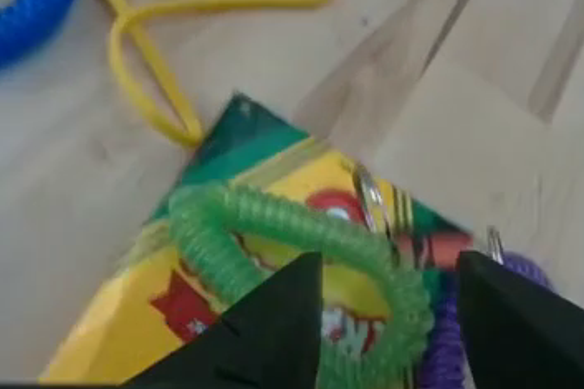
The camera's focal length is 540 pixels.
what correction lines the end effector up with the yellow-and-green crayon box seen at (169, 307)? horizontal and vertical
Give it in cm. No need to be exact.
5 cm to the left, 1 cm down
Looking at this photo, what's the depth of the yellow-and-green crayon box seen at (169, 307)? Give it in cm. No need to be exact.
11 cm
